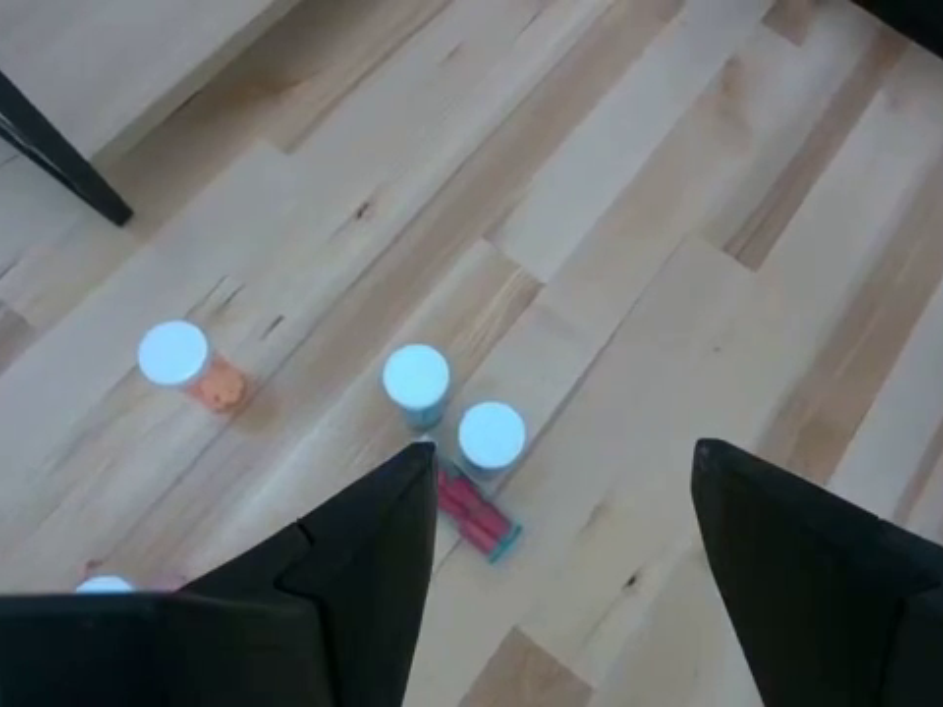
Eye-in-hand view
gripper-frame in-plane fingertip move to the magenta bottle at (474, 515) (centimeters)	left: 3 / down: 11
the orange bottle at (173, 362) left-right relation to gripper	left
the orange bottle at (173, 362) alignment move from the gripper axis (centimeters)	left: 14 / down: 3
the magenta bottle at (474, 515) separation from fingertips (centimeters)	19
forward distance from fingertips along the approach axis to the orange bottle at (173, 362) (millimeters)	136
